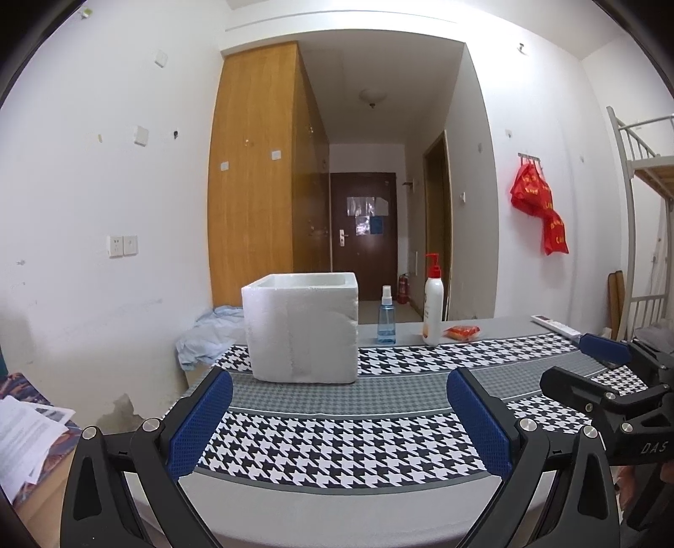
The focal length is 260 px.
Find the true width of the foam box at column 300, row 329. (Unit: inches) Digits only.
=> 6.9
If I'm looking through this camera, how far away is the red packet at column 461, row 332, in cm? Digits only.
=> 55.2
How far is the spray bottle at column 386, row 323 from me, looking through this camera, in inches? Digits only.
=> 22.1
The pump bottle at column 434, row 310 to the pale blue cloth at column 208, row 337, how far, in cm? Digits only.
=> 114.1
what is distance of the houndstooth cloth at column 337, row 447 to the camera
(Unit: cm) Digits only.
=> 26.4
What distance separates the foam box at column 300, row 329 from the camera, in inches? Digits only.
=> 15.2
